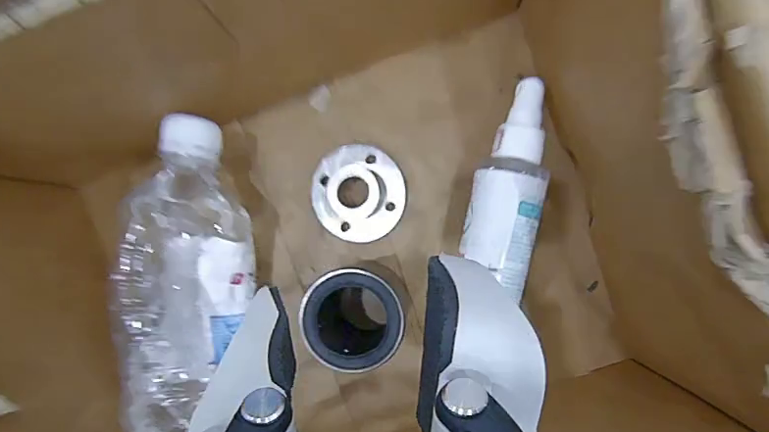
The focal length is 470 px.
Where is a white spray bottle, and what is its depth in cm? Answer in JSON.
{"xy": [509, 186], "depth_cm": 24.3}
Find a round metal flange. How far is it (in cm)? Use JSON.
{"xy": [357, 182], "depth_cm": 28.2}
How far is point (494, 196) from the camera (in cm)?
24.6
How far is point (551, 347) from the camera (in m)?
0.298
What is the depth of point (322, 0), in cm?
19.8
